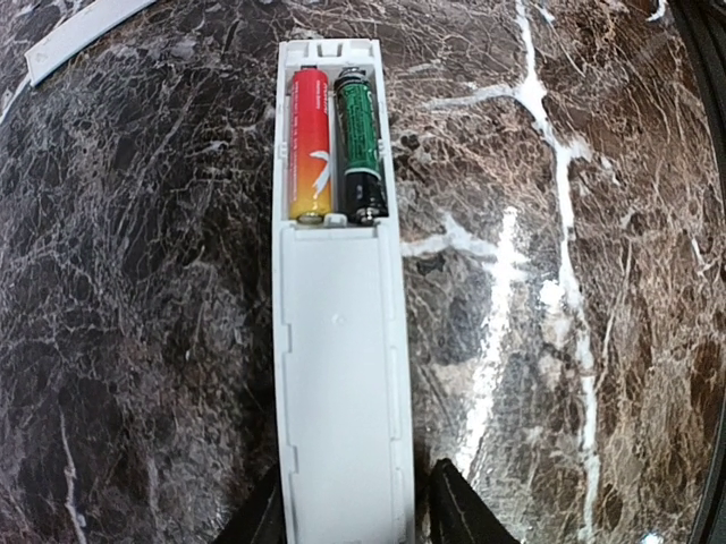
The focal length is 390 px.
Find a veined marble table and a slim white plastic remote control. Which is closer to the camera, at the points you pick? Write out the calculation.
Veined marble table: at (567, 283), depth: about 11.0 cm
Slim white plastic remote control: at (340, 340), depth: about 8.1 cm
Comparison: 8.1 < 11.0
Answer: slim white plastic remote control
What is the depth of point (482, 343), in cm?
10.5
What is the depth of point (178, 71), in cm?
12.0
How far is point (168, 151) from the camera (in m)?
0.113
